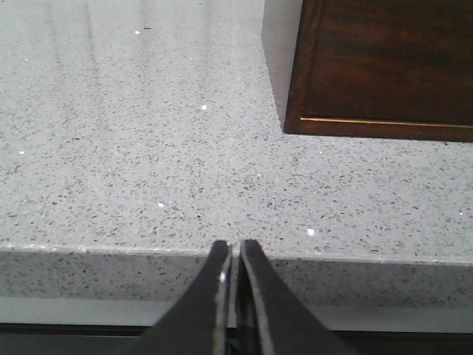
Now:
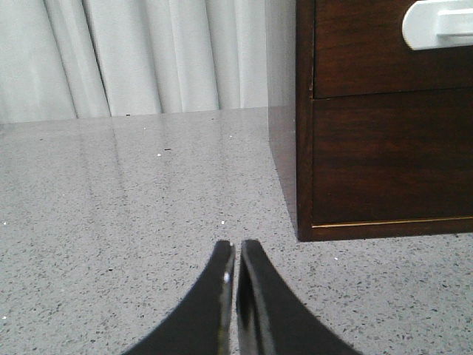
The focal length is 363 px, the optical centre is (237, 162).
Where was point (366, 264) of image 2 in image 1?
[351, 160]
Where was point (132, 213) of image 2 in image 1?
[104, 86]
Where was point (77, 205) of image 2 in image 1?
[41, 72]
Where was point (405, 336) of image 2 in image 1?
[383, 228]
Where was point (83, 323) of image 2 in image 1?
[44, 186]
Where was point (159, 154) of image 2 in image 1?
[137, 32]
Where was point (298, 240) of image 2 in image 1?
[284, 132]
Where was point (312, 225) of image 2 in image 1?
[301, 118]
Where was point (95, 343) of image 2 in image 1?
[57, 206]
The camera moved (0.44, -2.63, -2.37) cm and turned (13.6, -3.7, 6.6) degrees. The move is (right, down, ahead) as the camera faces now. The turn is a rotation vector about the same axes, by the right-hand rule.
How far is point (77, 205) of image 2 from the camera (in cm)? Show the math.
Match in image 1: (41, 72)
Lens distortion: small
With the camera's turn undone = (41, 72) rotated by (-13.6, 3.7, -6.6) degrees = (71, 182)
Disparity in y = 182 - 205 = -23 px
Pixels from centre = 182 - 162 = 20 px
Depth = (focal length * move down - pixels from centre * move ahead) / disparity = (363 * (-2.63) - 20 * (-2.37)) / (-23) = (-954.69 - (-47.4)) / (-23) = -907.29 / (-23) = 39.4 cm
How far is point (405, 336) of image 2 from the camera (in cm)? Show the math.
Match in image 1: (383, 228)
Lens distortion: small
With the camera's turn undone = (383, 228) rotated by (-13.6, 3.7, -6.6) degrees = (435, 305)
Disparity in y = 305 - 336 = -31 px
Pixels from centre = 305 - 162 = 143 px
Depth = (focal length * move down - pixels from centre * move ahead) / disparity = (363 * (-2.63) - 143 * (-2.37)) / (-31) = (-954.69 - (-338.91)) / (-31) = -615.78 / (-31) = 19.9 cm
